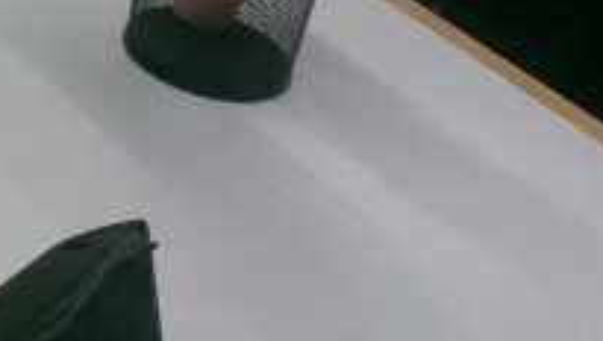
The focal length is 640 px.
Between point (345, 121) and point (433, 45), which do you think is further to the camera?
point (433, 45)

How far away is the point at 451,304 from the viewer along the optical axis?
235 mm

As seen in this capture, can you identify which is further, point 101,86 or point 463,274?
point 101,86

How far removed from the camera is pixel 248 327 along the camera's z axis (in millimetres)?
202

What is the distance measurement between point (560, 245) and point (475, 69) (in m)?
0.186

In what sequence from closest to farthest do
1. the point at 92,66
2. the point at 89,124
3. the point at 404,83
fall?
the point at 89,124, the point at 92,66, the point at 404,83

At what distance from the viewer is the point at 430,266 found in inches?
9.87

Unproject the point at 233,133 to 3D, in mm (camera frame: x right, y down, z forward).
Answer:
(-28, -16, 287)

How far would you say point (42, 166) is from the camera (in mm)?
237

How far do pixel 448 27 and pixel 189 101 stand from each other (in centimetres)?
33.8

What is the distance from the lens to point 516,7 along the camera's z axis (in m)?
1.822

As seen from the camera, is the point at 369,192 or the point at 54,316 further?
the point at 369,192

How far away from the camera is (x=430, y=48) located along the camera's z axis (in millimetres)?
447

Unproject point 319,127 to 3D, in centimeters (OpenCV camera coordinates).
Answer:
(1.0, -2.0, 31.3)

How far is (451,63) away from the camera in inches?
17.24

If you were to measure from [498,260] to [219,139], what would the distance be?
131mm

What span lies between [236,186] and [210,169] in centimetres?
1.3

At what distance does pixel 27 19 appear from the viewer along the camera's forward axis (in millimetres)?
315

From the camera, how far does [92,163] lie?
246mm

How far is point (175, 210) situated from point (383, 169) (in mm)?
105

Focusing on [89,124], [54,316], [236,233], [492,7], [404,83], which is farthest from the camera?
[492,7]

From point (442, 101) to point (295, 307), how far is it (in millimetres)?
209

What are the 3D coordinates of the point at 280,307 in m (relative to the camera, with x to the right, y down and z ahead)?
(-0.006, 0.045, 0.212)
